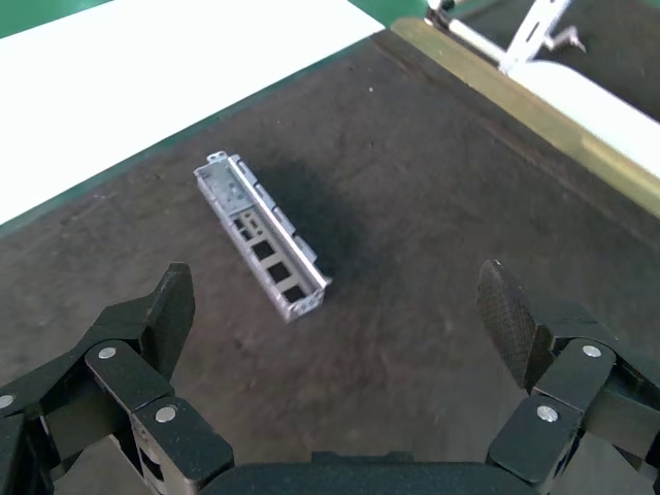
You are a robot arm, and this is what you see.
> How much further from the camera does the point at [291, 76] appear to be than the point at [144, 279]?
about 0.104 metres
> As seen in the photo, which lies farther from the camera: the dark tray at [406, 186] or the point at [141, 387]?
the dark tray at [406, 186]
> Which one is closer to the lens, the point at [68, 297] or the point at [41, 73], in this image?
the point at [68, 297]
